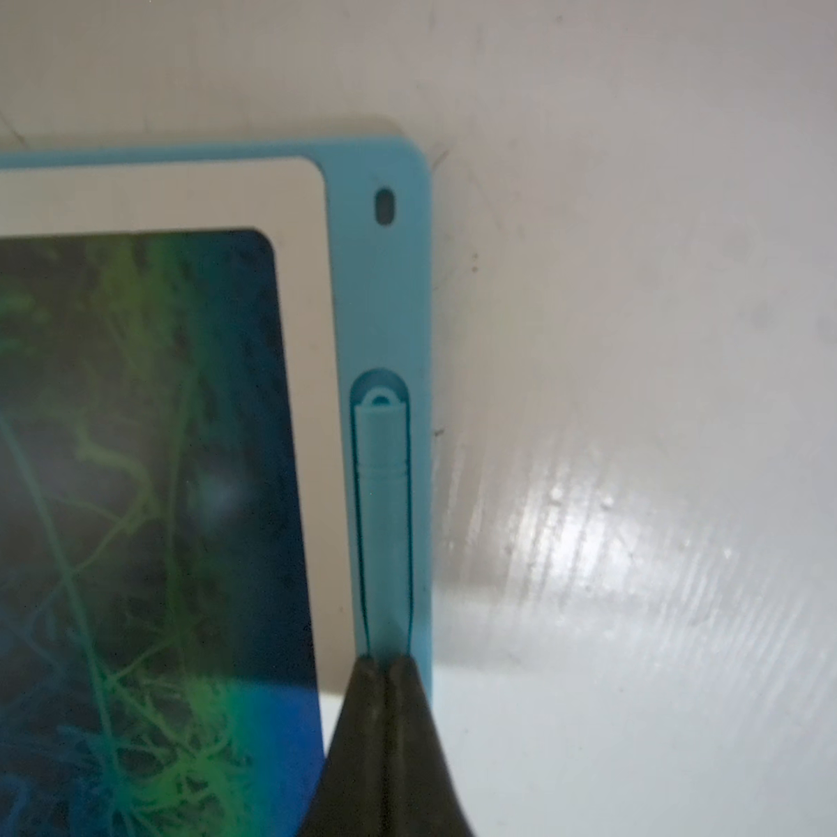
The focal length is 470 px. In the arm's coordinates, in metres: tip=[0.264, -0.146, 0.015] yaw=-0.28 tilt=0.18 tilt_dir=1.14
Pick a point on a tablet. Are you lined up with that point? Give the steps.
Tablet: pixel (46, 617)
Where the gripper would land: (384, 656)
Offset right in the picture ≈ -0.067 m
Offset up in the picture ≈ 0.014 m
Picture right, in the arm's axes = (cos(yaw), sin(yaw)) = (cos(-0.28), sin(-0.28)) = (0.961, -0.276)
Picture up, in the arm's axes = (-sin(yaw), cos(yaw)) = (0.276, 0.961)
Move = offset right * picture right + offset up * picture up = -0.067 * (0.961, -0.276) + 0.014 * (0.276, 0.961) = (-0.061, 0.032) m
Target = tip + move = (0.264, -0.146) + (-0.061, 0.032) = (0.203, -0.114) m
Distance to move = sqrt((-0.061)^2 + 0.032^2) = 0.069 m
Lined up (within 0.02 m)? 0.069 >= 0.02, so no
